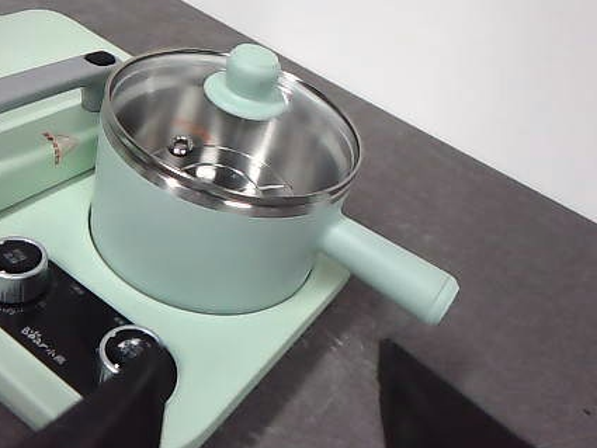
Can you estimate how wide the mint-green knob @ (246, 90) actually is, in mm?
43

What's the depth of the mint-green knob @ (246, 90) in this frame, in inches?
14.1

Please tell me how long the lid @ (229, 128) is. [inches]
6.1

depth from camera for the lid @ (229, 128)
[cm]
40.4

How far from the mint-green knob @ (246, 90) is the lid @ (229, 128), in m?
0.049

